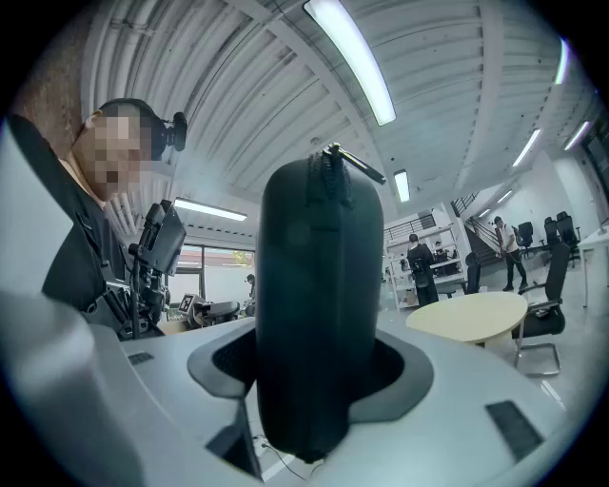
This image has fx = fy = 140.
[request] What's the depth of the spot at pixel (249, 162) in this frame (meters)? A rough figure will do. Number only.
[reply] 1.7
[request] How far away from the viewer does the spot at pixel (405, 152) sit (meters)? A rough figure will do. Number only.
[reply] 1.8
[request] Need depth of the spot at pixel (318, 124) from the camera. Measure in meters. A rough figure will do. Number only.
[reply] 1.3
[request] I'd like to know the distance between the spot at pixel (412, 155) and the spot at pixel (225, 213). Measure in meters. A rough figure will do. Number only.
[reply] 3.2
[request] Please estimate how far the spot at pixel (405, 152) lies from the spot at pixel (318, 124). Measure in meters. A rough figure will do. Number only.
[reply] 1.5
